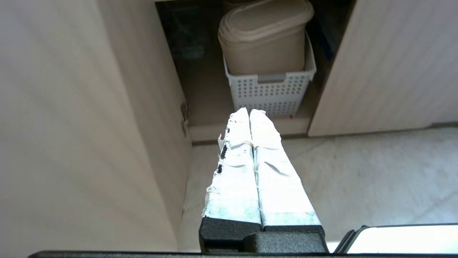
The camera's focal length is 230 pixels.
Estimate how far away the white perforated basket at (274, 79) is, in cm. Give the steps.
True size ≈ 24.9 cm
Endpoints: (230, 90), (315, 69)
Size in the image = √((315 - 230)² + (90 - 69)²) = 88 px
Distance = focal length · true size / size in the image = 230 · 24.9 / 88 = 65.1 cm
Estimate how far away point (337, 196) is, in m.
0.72
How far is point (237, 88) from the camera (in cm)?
69.7
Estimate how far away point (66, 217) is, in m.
0.27
